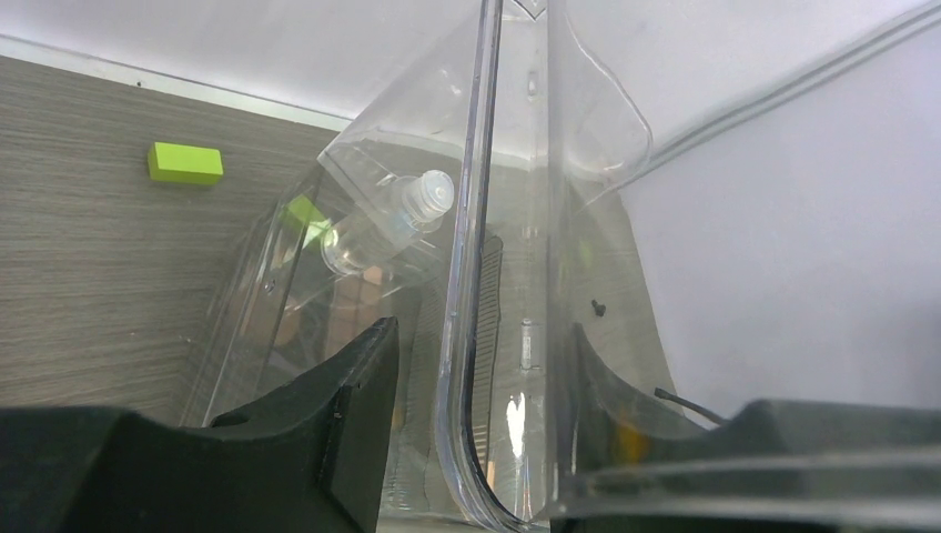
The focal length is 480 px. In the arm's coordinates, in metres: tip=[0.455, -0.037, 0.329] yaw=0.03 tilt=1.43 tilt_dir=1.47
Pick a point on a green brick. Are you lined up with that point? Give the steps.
Green brick: pixel (185, 162)
Where the gripper would land, going straight down: (180, 446)
Error right in the image: about -0.061 m
Error up in the image: about 0.215 m
Image right, in the arm's axes = (cos(yaw), sin(yaw)) = (cos(0.03), sin(0.03)) = (1.000, 0.030)
Image up, in the arm's axes = (-sin(yaw), cos(yaw)) = (-0.030, 1.000)
Move = error right * image right + error up * image up = -0.061 * (1.000, 0.030) + 0.215 * (-0.030, 1.000) = (-0.067, 0.213) m
New position = tip + move = (0.455, -0.037) + (-0.067, 0.213) = (0.388, 0.176) m
Length of the move = sqrt((-0.067)^2 + 0.213^2) = 0.223 m
Lined up (within 0.02 m)? 0.223 >= 0.02, so no
